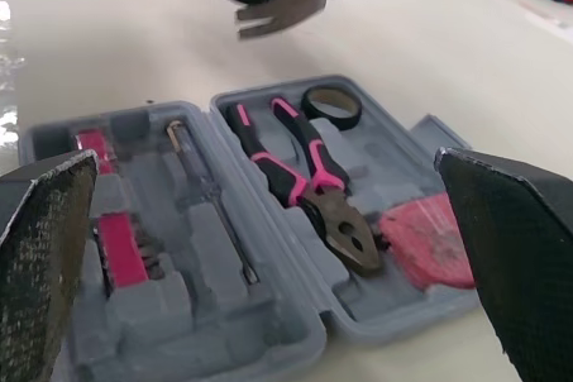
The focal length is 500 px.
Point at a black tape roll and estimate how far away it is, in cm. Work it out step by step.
Location: (328, 103)
Edge pixels: (305, 95), (360, 116)
Apparent size = sqrt((360 - 305)**2 + (116 - 95)**2) = 59 px
Real size ~ 4.3 cm
Distance = focal length * real size / apparent size = 500 * 4.3 / 59 = 36.4 cm
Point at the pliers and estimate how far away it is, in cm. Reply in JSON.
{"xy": [344, 230], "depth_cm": 27.0}
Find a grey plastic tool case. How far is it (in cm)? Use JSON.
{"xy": [185, 343], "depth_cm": 22.3}
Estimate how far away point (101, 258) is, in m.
0.252
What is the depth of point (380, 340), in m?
0.227
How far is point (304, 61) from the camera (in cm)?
44.3
